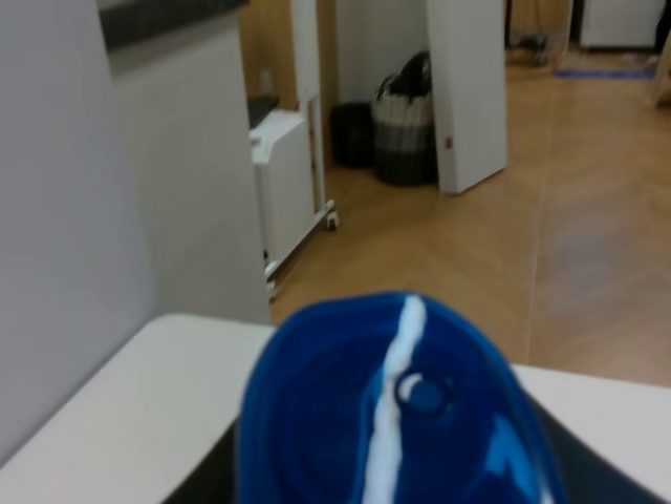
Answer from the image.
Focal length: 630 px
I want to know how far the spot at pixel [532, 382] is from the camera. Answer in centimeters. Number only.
58.3
